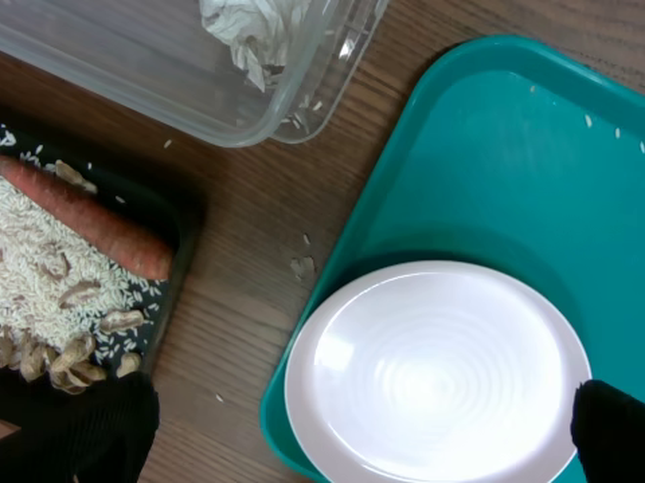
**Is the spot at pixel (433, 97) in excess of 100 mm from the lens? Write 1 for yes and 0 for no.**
1

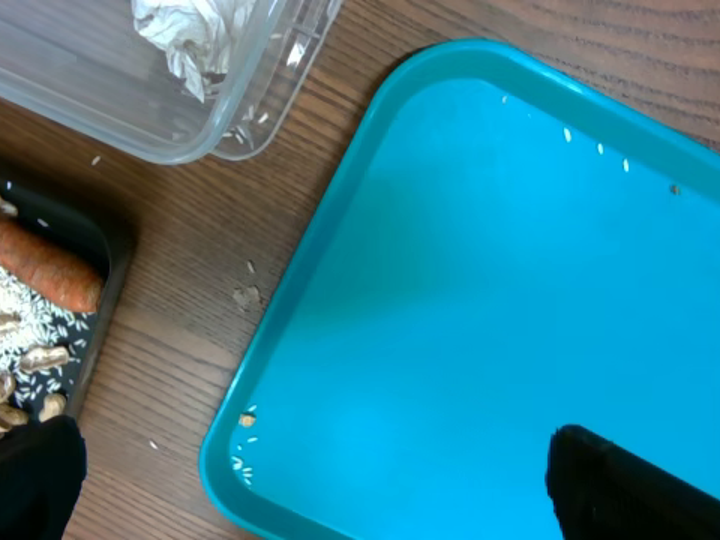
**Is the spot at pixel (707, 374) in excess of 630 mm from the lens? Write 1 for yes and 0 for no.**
0

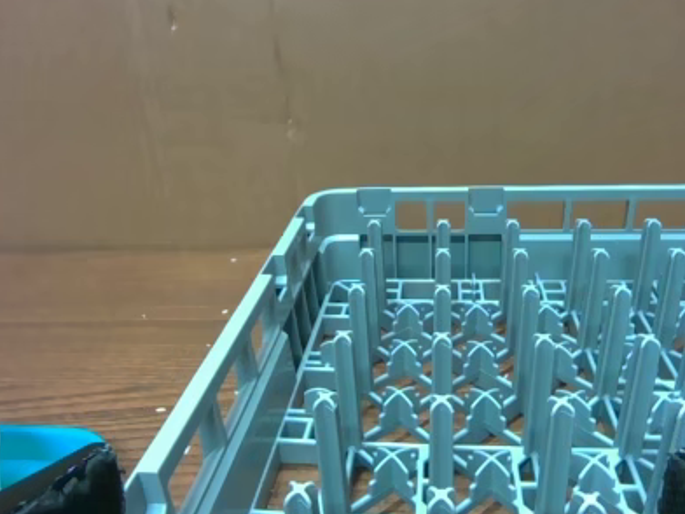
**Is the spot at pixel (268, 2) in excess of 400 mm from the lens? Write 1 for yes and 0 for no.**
1

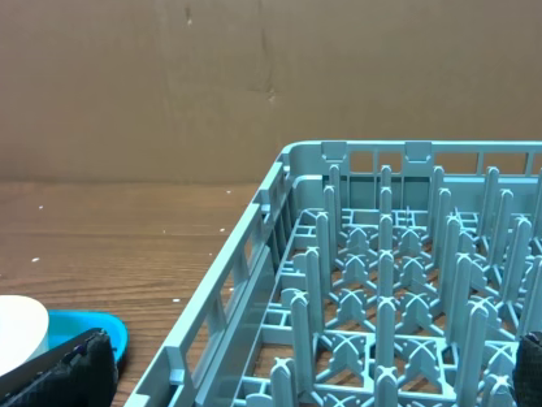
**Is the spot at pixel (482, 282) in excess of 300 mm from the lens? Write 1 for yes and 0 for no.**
1

